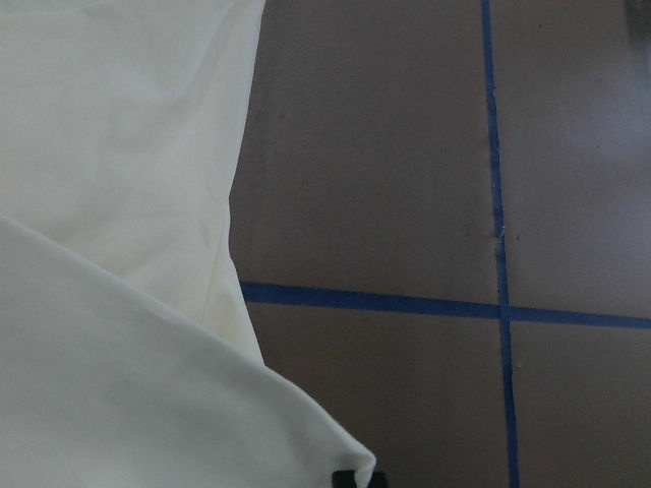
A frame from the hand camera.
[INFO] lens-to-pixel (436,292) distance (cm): 30.3
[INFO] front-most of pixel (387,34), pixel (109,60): pixel (109,60)
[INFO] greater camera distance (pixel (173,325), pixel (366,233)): pixel (366,233)
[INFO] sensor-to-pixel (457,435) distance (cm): 29.1
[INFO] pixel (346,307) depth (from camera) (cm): 26.4
